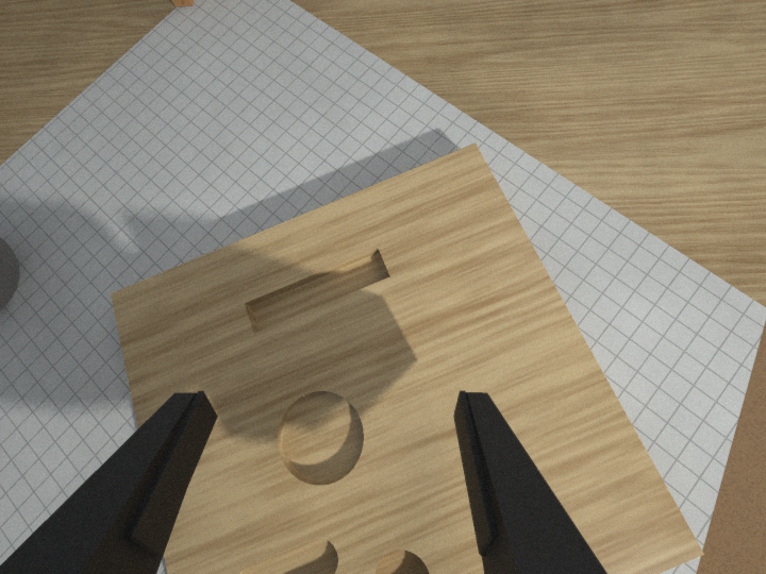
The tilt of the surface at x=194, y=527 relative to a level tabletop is 0°.
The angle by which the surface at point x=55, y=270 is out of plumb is 90°.
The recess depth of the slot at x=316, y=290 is 0.3in.
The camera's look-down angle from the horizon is 77°.
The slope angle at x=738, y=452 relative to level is 11°.
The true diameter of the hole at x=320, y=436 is 1.3in.
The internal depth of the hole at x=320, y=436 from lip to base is 0.2in.
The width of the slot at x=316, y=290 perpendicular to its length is 0.5in.
